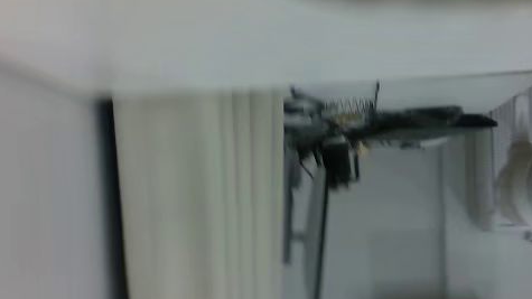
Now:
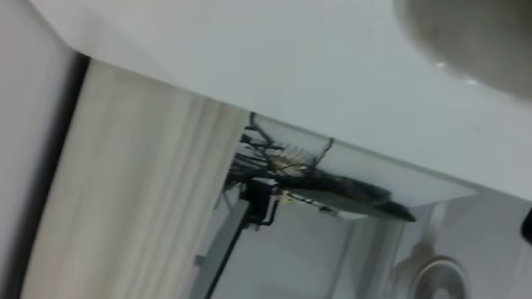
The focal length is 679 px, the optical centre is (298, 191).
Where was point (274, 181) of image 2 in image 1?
[345, 138]
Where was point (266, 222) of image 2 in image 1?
[352, 178]
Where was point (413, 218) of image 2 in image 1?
[495, 122]
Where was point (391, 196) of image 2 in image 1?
[462, 110]
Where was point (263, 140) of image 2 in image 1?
[314, 106]
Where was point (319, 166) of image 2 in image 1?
[378, 108]
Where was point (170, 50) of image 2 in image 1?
[173, 63]
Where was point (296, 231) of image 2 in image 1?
[387, 174]
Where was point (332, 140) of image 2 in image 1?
[377, 81]
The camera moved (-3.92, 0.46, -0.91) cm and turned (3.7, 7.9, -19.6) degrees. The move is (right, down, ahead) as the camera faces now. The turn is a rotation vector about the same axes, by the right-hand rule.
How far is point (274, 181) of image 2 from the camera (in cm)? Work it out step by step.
Match in image 1: (345, 138)
Lens distortion: small
With the camera's turn undone = (345, 138) rotated by (-3.7, -7.9, 19.6) degrees = (261, 184)
Parallax in x = 261 - 274 = -13 px
Pixels from centre = 261 - 298 = -37 px
Depth = (focal length × move right - pixels from centre × move ahead) / parallax = (679 × (-3.92) - (-37) × (-0.91)) / (-13) = (-2661.68 - 33.67) / (-13) = -2695.35 / (-13) = 207.3 cm
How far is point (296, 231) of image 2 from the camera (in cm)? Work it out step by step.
Match in image 1: (387, 174)
Lens distortion: small
With the camera's turn undone = (387, 174) rotated by (-3.7, -7.9, 19.6) degrees = (288, 232)
Parallax in x = 288 - 296 = -8 px, too small to triangulate
Estimated depth ≈ 328.0 cm
